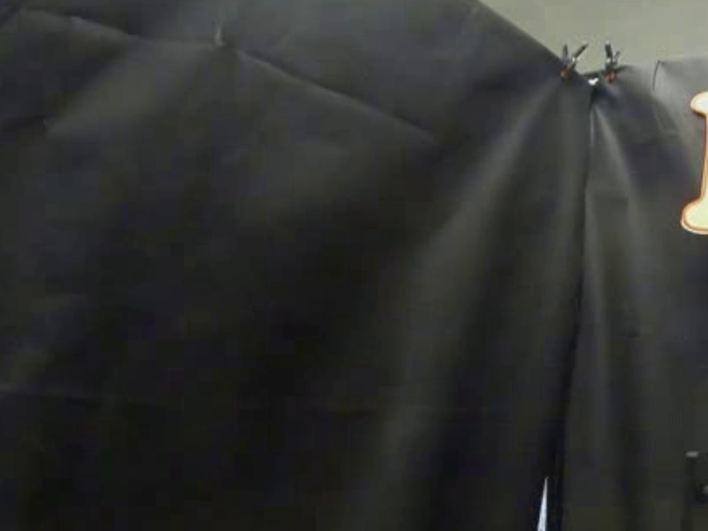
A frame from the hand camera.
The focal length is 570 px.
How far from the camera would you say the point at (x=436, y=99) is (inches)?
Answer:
26.4 in
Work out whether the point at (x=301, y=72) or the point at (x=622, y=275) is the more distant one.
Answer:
the point at (x=622, y=275)
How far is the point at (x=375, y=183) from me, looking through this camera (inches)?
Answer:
23.8 in
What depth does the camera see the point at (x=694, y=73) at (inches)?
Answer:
29.5 in
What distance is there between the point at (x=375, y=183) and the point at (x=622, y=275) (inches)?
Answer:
15.5 in
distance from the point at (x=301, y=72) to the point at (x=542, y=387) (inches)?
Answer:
20.8 in
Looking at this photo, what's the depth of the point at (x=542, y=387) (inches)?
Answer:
26.0 in
